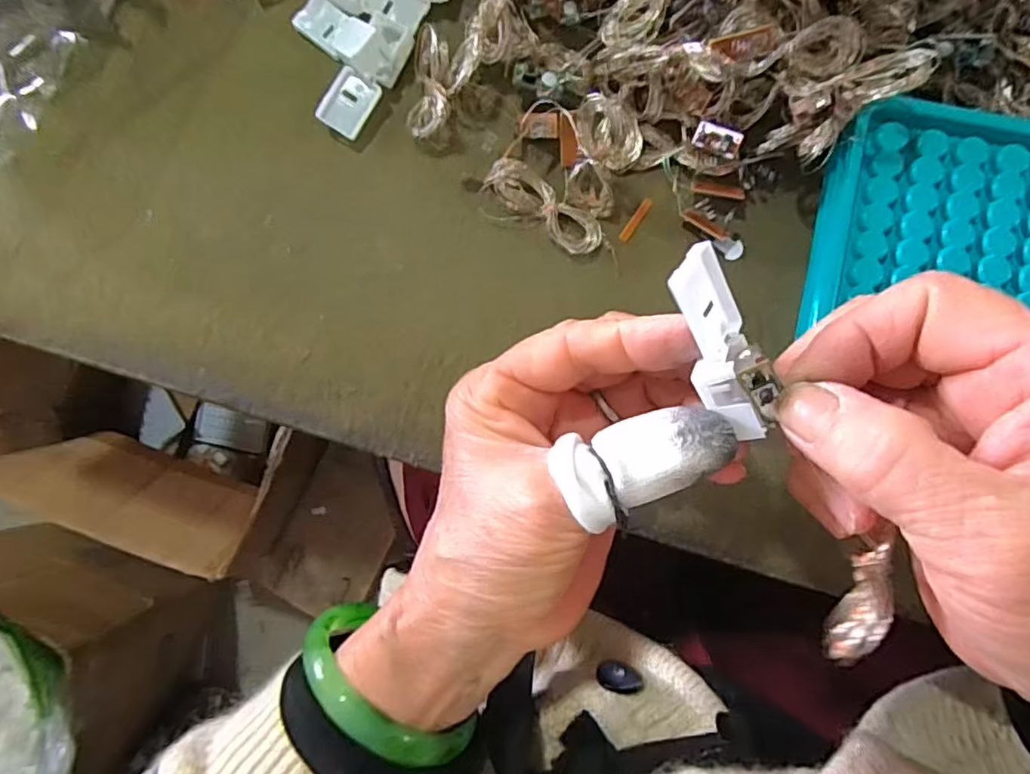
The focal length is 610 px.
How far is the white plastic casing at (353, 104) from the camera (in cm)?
27.4
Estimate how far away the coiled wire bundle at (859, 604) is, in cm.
16.1
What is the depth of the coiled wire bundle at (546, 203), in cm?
26.6
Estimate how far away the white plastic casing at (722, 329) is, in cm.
16.3
